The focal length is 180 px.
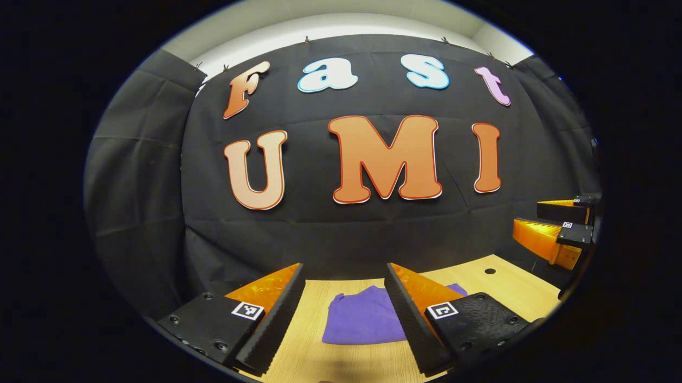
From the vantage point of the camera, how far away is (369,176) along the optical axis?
0.550 m

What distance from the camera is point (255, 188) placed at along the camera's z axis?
23.34 inches

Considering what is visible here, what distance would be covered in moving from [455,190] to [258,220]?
73.4 cm

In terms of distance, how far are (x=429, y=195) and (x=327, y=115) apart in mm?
458

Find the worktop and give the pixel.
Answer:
[511,287]

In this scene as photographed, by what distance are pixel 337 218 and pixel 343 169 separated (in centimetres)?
19.2

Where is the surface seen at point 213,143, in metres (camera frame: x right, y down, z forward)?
(-0.570, -0.248, 0.596)

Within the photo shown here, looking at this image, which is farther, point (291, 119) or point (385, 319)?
point (291, 119)

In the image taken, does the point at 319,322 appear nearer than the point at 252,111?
Yes

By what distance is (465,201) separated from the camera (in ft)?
1.663

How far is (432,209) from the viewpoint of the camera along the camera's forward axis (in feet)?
1.736

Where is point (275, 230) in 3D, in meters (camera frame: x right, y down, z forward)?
(-0.252, 0.166, 0.617)

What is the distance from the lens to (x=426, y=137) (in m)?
0.488

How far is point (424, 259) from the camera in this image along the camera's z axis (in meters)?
0.586

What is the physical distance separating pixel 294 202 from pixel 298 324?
461 mm

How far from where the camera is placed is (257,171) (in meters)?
0.587

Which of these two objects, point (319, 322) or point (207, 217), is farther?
point (207, 217)

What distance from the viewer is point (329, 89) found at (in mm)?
536
